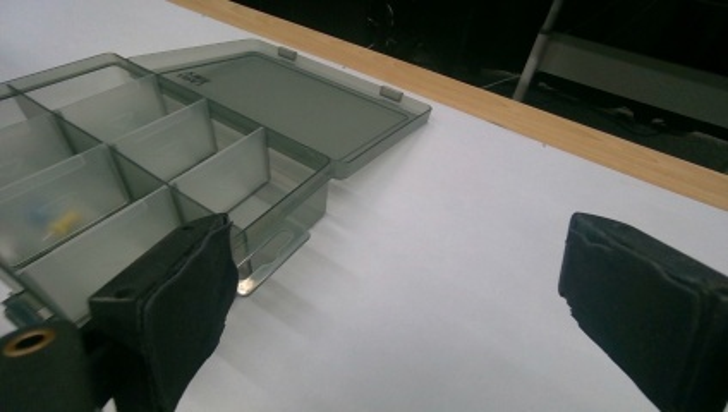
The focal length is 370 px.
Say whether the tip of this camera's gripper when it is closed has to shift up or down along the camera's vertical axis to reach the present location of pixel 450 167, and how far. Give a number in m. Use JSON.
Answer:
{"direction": "up", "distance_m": 0.035}

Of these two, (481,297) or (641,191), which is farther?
(641,191)

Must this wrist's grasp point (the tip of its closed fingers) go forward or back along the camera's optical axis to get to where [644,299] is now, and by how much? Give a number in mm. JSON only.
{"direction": "back", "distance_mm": 45}

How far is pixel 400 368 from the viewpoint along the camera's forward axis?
16.6 cm

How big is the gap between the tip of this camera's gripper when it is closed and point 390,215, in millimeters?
120

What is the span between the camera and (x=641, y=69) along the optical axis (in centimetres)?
127.6

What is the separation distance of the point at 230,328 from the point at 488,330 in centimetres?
12.3

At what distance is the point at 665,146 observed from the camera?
1.577 metres

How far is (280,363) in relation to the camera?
6.40 inches

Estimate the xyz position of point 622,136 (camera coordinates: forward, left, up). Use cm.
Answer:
(160.2, -112.0, 30.0)

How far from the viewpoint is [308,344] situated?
6.67 inches

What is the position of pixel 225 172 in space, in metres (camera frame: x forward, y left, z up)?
(0.202, 0.074, 0.018)

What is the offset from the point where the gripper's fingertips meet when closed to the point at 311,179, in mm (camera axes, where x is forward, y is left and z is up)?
(74, 35, 20)

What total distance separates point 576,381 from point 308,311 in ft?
0.418

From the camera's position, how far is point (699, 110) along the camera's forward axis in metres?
1.259

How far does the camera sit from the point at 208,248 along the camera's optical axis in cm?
7.6

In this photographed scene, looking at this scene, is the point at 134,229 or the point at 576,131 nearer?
the point at 134,229

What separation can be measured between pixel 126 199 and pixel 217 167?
6.4 centimetres

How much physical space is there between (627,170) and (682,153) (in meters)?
1.663

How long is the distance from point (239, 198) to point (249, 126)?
0.141 ft

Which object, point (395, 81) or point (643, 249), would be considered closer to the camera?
point (643, 249)

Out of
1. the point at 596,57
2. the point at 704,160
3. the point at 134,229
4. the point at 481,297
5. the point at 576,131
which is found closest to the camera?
the point at 134,229

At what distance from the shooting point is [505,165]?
280 mm

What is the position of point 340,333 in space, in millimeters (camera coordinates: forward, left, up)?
(174, 11, -60)

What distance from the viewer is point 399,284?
0.648ft

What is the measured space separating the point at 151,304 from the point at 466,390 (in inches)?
5.68

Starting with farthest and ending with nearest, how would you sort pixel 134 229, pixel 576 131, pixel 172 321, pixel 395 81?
pixel 395 81, pixel 576 131, pixel 134 229, pixel 172 321
